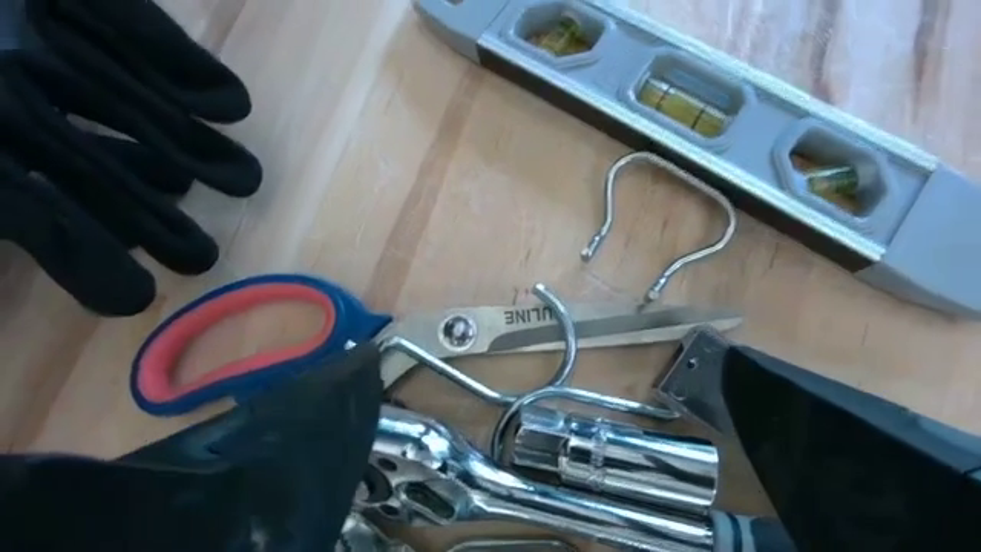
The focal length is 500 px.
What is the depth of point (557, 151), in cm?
18.5
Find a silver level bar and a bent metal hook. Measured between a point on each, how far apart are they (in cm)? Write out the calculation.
Silver level bar: at (822, 175), depth ≈ 15.9 cm
Bent metal hook: at (641, 155), depth ≈ 17.5 cm
Gap in the image plane ≈ 5.5 cm
Depth gap = 17.5 - 15.9 = 1.6 cm
Distance = √(gap in the image plane² + depth gap²) = √(5.5² + 1.6²) = 5.7 cm
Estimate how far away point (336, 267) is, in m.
0.183
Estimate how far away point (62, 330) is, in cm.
18.9
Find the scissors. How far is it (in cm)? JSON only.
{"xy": [509, 328], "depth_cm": 16.5}
